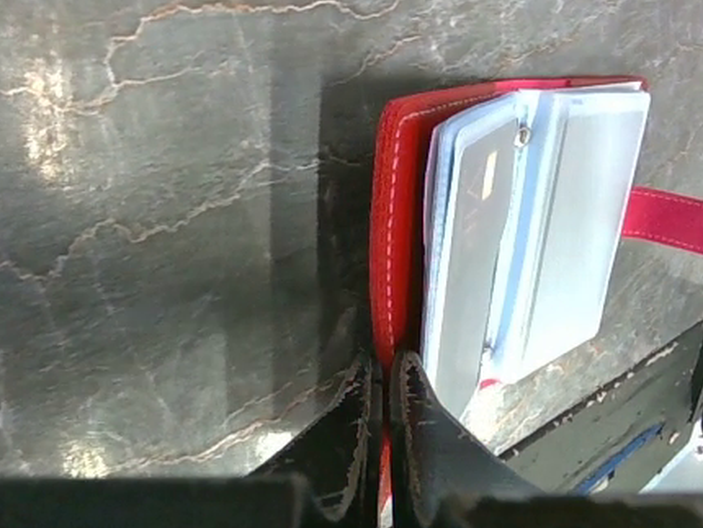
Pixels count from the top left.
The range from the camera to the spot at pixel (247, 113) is thirteen centimetres.
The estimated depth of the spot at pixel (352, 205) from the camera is fifteen centimetres.
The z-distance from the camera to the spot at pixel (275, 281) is fourteen centimetres.
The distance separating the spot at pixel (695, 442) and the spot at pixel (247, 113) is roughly forty-nine centimetres.
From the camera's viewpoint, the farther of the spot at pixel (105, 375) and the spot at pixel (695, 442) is the spot at pixel (695, 442).
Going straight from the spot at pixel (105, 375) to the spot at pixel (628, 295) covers twenty-five centimetres.
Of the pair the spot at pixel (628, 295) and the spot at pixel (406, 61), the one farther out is the spot at pixel (628, 295).
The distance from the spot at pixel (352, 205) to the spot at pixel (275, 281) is three centimetres.
